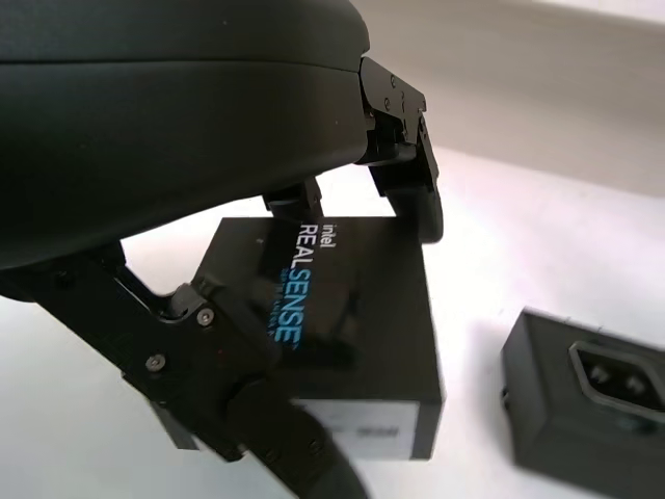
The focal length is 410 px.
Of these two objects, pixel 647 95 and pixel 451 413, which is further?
pixel 647 95

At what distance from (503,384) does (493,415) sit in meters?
0.026

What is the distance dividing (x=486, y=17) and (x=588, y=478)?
58.6cm

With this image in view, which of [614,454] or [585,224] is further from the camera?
[585,224]

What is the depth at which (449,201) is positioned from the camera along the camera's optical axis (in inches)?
18.04

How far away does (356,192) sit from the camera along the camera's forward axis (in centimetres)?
43.6

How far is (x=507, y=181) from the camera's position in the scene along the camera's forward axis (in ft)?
1.817

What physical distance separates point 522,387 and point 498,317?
0.086 m

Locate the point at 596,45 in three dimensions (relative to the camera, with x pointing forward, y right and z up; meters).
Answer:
(0.555, 0.364, 0.276)

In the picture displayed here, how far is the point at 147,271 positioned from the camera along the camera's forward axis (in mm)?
275

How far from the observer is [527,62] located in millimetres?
584

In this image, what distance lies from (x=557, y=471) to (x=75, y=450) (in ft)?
0.679

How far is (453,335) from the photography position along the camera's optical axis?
0.264m

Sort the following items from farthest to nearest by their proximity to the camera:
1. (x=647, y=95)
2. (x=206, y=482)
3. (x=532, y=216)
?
(x=647, y=95) → (x=532, y=216) → (x=206, y=482)

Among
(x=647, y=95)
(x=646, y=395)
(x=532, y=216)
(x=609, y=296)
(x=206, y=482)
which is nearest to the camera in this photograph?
(x=206, y=482)

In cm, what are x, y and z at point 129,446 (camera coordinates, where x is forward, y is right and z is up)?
(16.7, -8.4, -8.3)

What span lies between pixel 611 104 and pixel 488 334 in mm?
503

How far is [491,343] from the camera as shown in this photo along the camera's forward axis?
263mm

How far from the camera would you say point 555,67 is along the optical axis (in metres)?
0.578

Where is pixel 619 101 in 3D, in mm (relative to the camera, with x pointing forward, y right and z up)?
(576, 411, 207)

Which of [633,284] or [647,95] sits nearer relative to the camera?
[633,284]

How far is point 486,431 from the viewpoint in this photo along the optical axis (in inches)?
8.06

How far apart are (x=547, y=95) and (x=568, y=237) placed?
11.10 inches
